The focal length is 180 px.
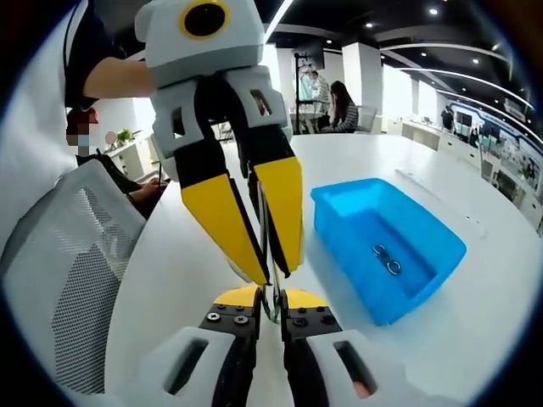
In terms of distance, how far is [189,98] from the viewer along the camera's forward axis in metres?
0.082

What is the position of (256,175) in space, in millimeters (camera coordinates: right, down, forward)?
(-7, -13, 73)

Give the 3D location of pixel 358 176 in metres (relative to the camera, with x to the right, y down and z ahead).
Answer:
(0.184, -0.065, 0.351)

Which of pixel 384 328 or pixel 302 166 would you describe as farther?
pixel 302 166

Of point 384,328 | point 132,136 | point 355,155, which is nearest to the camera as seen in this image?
point 384,328

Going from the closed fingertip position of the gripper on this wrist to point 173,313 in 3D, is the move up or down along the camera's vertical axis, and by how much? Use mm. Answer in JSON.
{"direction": "down", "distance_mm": 41}

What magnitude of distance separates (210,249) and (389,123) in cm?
348.1

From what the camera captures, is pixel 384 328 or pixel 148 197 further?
pixel 148 197

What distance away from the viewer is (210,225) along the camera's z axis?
66 mm

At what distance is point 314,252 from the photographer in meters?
0.194

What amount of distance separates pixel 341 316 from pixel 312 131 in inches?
90.99

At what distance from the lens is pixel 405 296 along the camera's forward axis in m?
0.082

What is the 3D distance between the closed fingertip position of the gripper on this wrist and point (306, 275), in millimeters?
52

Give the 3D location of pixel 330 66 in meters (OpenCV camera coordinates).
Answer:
(1.400, -3.408, 3.186)

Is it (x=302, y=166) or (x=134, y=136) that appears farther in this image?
(x=134, y=136)

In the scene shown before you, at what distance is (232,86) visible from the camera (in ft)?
0.293

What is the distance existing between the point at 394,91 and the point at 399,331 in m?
5.322

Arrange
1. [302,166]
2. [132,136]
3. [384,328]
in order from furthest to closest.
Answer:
1. [132,136]
2. [302,166]
3. [384,328]

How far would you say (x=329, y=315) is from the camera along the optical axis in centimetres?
7.2

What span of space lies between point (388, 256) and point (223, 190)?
19.0 cm

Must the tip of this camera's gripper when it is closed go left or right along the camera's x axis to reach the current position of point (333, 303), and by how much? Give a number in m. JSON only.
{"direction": "right", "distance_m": 0.051}

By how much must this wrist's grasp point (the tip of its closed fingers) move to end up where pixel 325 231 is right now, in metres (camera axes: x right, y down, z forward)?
(0.055, -0.034, 0.068)

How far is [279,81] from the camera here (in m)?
3.372

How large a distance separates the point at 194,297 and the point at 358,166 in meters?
0.426

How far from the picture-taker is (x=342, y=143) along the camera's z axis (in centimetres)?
59.6

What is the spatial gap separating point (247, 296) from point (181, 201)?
0.281 meters

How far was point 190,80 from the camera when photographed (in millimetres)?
85
